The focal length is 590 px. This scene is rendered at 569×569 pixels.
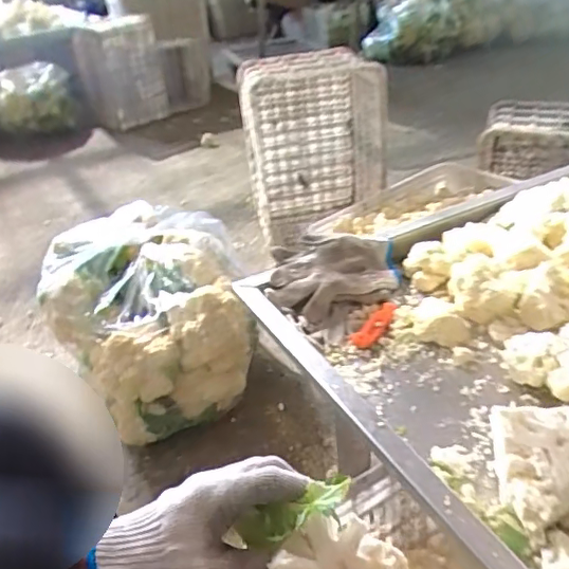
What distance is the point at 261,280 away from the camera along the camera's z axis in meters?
0.843

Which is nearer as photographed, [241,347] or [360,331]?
[360,331]

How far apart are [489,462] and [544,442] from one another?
0.084 metres

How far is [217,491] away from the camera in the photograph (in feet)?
1.407

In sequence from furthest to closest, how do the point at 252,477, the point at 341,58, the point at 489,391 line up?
1. the point at 341,58
2. the point at 489,391
3. the point at 252,477

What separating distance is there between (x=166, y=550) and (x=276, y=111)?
1.828 metres

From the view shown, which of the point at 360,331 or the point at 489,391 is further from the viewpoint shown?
the point at 360,331

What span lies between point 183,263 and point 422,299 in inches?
20.37

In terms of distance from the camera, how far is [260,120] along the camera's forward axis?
6.851 feet

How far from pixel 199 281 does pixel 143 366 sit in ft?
0.635

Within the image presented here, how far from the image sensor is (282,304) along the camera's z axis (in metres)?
0.819

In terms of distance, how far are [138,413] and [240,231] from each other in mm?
1099

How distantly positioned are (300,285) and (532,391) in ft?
1.071

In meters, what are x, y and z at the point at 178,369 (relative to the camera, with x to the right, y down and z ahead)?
(-0.207, 0.166, 1.152)

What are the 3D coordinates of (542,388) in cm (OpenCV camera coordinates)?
(29.7, 12.0, 68.2)

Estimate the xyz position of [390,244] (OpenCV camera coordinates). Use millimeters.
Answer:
(157, -58, 872)

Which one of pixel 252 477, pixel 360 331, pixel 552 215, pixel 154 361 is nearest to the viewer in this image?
pixel 252 477

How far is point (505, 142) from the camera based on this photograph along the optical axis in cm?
184.0

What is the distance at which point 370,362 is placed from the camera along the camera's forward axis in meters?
0.744

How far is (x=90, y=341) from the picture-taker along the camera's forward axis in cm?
114.2

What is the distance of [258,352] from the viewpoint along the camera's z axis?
1.167 m

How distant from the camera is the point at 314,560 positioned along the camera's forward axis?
0.412 metres

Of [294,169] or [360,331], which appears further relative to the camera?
[294,169]
